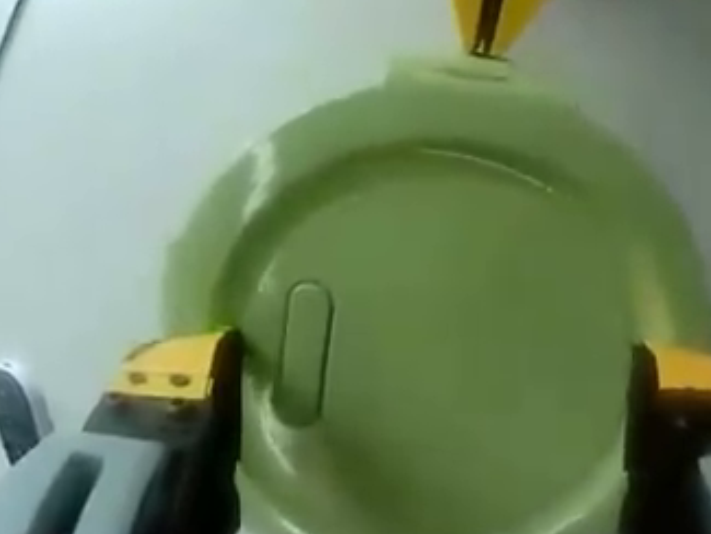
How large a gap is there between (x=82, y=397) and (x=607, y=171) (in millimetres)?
285

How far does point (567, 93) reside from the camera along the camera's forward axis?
0.179m

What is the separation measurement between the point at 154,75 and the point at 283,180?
0.446 ft

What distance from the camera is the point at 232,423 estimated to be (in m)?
0.102

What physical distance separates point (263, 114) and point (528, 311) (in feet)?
0.472

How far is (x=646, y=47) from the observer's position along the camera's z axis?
0.169 meters

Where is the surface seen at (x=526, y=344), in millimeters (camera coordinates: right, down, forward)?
(49, 25, 130)

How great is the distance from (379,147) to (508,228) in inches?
1.71

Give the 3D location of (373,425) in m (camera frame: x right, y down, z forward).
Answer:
(0.004, 0.049, 0.137)

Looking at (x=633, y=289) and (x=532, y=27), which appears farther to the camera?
(x=532, y=27)

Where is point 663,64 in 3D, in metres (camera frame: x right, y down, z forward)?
(0.147, -0.090, 0.169)

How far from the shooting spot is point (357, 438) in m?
0.138

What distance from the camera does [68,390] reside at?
0.773ft

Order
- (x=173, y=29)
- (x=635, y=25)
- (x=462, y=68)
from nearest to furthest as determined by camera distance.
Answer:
(x=462, y=68)
(x=635, y=25)
(x=173, y=29)

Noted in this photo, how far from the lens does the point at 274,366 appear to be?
0.458 feet

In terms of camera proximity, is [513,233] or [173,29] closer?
[513,233]

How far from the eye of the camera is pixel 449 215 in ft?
0.422

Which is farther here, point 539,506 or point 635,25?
point 635,25

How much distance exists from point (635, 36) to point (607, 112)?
0.045 m

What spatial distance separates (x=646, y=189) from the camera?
11.6 centimetres

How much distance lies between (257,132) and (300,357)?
0.112 m

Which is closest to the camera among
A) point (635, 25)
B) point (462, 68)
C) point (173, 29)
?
point (462, 68)

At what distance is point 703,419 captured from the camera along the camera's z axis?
0.068m
